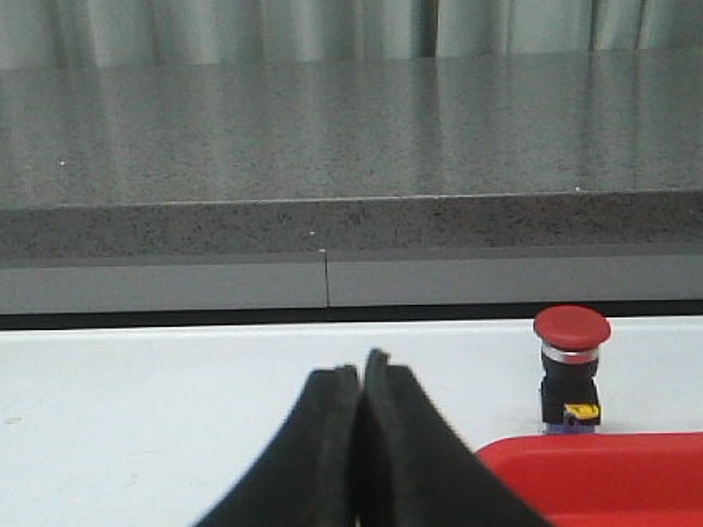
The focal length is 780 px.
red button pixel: (572, 365)
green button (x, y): no green button visible
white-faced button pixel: not in frame
